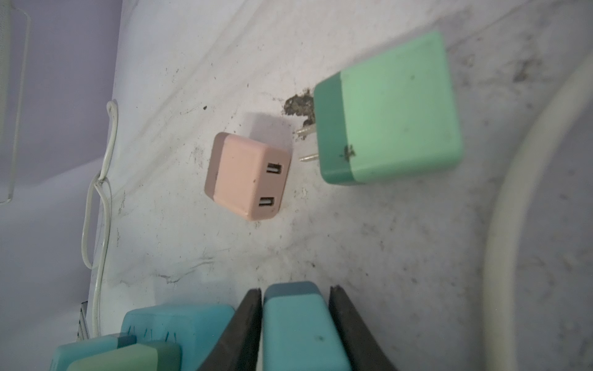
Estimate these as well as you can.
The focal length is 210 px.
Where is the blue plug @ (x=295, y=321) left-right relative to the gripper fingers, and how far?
right by 0.2 centimeters
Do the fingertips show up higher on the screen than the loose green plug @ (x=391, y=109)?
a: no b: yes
a
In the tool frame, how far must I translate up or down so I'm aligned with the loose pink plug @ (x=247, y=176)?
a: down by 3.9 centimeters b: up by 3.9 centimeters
b
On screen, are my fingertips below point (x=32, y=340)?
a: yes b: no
b
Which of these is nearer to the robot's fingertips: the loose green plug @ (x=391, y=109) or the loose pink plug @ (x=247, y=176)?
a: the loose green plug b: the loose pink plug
b
